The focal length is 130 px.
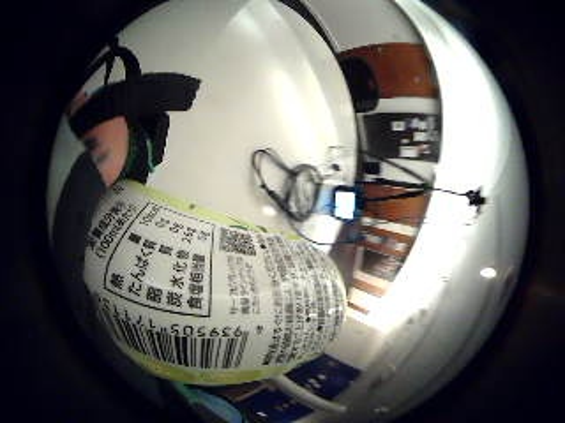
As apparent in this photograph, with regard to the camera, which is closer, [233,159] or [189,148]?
[189,148]

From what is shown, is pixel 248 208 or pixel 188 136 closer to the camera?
pixel 188 136

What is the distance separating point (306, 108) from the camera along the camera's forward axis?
0.369m

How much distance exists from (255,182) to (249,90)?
0.210 meters

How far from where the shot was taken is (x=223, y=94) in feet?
0.615

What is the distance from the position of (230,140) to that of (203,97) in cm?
9.7

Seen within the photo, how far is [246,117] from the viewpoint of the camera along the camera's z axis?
24.2 cm

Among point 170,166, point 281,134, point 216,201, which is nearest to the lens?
point 170,166

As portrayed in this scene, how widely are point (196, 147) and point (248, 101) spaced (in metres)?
0.151

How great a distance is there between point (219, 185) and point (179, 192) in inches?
2.97

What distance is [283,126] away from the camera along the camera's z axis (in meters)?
0.319

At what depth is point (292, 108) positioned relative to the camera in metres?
0.329

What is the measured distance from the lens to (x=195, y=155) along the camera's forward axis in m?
0.185

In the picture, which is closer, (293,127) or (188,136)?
(188,136)

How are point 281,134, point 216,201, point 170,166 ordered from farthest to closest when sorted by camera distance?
point 281,134 > point 216,201 > point 170,166

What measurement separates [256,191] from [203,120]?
177 millimetres

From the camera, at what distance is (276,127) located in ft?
0.998

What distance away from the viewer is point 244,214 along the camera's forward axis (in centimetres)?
28.1

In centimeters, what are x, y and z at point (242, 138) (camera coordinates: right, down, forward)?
(-9.0, -13.4, 24.8)

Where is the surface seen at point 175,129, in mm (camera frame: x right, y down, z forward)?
(-175, -118, 151)

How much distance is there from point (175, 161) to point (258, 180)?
171 millimetres

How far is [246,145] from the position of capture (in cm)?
25.7

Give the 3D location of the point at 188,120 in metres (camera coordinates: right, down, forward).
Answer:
(-0.161, -0.136, 0.161)
